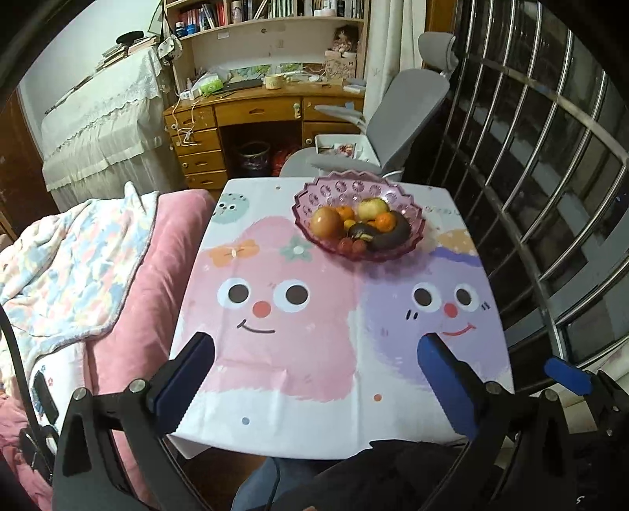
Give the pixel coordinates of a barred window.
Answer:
(542, 177)

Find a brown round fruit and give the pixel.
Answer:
(326, 223)

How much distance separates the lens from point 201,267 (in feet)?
1.573

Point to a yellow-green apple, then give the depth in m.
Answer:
[372, 208], 0.484 m

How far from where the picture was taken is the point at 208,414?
315mm

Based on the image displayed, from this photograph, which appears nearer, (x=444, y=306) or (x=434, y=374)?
(x=434, y=374)

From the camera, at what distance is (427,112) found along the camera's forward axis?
54.0 cm

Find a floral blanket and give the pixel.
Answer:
(70, 267)

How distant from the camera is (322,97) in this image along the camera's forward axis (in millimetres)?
1032

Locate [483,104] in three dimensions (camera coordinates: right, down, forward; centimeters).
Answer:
(55.2, -52.4, 49.9)

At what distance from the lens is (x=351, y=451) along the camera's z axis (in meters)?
0.286

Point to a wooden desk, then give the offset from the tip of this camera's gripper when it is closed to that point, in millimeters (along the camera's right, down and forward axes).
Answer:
(251, 114), offset (-334, -864, 976)

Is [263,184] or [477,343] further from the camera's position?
[263,184]

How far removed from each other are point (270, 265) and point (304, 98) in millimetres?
1037

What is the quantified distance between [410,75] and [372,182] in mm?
624

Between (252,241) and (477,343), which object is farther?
(252,241)

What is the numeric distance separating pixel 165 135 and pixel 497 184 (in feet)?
5.738

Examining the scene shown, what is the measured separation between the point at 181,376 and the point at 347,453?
33.5 cm

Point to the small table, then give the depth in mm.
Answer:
[298,353], 381 mm

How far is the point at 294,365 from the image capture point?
37.0 cm

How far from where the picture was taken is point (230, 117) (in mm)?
1107

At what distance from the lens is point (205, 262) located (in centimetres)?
48.7

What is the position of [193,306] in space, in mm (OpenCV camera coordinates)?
(-233, 79, 426)
